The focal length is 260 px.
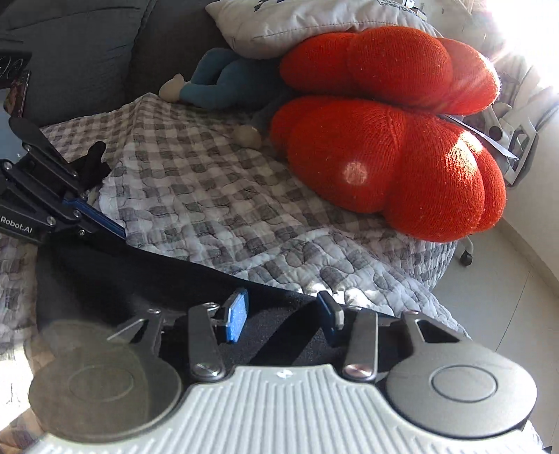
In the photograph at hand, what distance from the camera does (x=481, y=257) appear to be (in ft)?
3.451

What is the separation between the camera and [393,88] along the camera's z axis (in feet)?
0.800

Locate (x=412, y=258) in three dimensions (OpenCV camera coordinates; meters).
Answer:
(0.173, 0.036, 0.315)

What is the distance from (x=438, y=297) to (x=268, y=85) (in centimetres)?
84.5

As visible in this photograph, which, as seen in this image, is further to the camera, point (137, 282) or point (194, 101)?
point (194, 101)

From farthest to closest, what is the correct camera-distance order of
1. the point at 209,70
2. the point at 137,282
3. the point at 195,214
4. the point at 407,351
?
1. the point at 209,70
2. the point at 195,214
3. the point at 137,282
4. the point at 407,351

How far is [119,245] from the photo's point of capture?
155 millimetres

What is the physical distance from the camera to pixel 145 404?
0.041 metres

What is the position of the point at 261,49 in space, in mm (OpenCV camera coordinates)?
(-26, -233, 272)

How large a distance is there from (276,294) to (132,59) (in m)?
0.600

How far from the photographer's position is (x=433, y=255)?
1.142 feet

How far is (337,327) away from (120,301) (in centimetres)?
11.8

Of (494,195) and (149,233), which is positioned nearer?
(149,233)

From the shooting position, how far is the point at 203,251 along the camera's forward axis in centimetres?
19.7

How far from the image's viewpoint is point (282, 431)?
0.129 ft

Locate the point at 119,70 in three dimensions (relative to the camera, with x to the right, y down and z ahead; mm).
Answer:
(-351, -348, 398)

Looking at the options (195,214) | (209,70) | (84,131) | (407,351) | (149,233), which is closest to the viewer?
(407,351)

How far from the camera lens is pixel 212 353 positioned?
0.064 m

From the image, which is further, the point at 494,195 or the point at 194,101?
the point at 194,101

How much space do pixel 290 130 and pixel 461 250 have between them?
110.4cm

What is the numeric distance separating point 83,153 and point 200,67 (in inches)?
11.31

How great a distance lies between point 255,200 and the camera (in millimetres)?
254

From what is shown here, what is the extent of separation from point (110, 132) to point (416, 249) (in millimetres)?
511
